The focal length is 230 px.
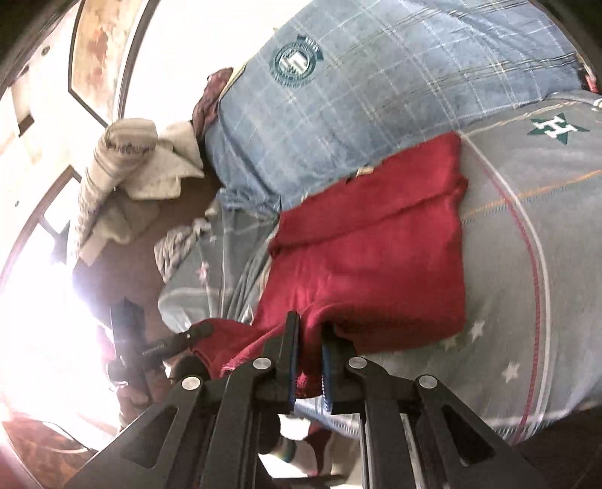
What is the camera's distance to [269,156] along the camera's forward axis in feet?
2.09

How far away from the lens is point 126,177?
610mm

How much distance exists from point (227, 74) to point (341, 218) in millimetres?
677

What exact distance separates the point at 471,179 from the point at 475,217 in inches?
2.77

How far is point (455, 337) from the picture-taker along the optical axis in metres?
0.15

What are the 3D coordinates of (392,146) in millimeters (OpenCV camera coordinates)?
(195, -242, 449)

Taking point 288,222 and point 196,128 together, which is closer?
point 288,222

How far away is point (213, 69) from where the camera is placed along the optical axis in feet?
2.24

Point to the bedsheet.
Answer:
(527,263)

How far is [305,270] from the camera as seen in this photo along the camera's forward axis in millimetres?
361

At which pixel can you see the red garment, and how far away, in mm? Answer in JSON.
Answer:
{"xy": [376, 245], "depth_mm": 275}

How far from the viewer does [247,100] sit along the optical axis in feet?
1.85

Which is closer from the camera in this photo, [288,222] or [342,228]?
[342,228]

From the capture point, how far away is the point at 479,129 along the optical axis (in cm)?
26.7

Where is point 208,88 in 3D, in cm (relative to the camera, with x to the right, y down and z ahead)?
(-34.9, -60.6, 62.8)

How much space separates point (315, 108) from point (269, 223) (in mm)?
370

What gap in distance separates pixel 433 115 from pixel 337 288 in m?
0.39

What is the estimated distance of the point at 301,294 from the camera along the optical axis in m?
0.33

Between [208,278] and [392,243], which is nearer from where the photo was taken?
[392,243]
